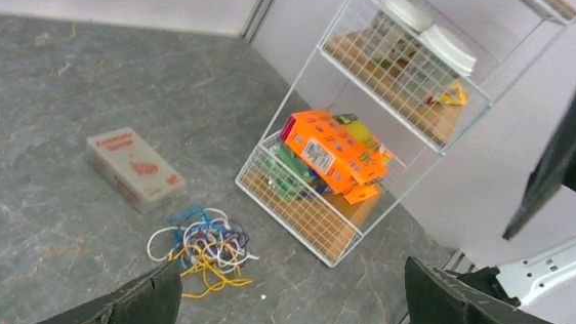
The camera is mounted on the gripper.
Give the depth of the sponge box relative to the camera. Report lengths in cm. Roughly is fine. Digits only.
49
Can u tell how long the sponge box is
Report lengths in cm. Roughly is fine. Digits only.
12
